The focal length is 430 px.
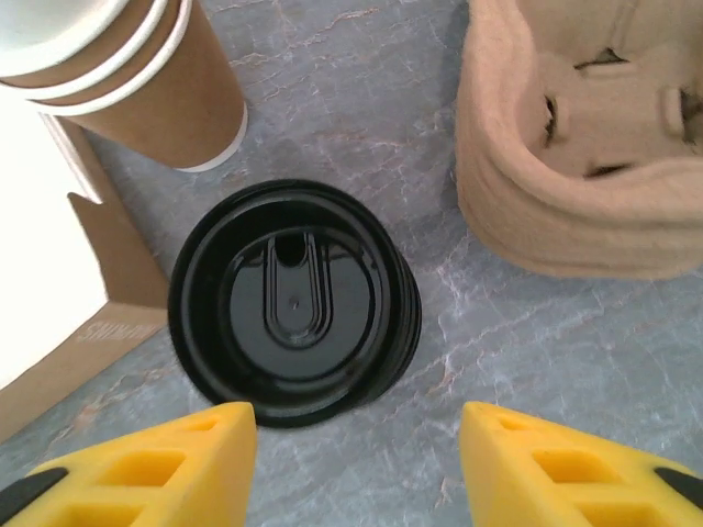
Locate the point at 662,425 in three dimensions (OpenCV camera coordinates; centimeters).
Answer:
(13.9, 7.5, 19.3)

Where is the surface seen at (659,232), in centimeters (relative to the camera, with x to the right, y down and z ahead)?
(8.5, -0.8, 12.0)

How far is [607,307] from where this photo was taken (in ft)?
0.673

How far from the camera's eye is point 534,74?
0.419 ft

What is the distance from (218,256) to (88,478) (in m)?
0.117

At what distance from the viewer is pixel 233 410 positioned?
0.277 ft

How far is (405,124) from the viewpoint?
0.237 metres

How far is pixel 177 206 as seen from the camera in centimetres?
24.8

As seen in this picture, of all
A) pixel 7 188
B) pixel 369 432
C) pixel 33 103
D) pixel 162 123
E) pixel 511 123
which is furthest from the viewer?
pixel 7 188

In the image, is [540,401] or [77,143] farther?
[77,143]

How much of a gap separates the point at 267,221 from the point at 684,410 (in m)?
0.204

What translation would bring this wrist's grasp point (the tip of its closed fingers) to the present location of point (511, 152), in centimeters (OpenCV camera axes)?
(4.2, -6.5, 2.3)

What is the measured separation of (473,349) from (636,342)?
0.075m

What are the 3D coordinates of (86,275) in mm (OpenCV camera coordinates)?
(-117, 7, 185)

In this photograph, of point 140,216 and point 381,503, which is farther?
point 140,216

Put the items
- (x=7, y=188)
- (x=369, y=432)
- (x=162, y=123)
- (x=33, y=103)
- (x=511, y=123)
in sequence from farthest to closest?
(x=7, y=188) → (x=369, y=432) → (x=162, y=123) → (x=33, y=103) → (x=511, y=123)

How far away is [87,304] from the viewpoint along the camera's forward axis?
0.591 ft

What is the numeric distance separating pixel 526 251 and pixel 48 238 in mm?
234

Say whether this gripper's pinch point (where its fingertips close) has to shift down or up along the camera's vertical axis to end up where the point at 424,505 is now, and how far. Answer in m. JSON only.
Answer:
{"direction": "down", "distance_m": 0.081}

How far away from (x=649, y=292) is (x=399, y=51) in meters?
0.184

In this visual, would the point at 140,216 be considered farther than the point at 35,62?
Yes

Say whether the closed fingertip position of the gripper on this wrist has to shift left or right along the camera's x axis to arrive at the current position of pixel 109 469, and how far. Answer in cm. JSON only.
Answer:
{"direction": "left", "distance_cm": 3.8}

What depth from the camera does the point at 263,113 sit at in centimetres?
25.1

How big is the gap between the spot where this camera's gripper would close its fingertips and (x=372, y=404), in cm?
12.5

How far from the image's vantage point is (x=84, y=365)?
0.211 metres

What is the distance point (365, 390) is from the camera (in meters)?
0.145
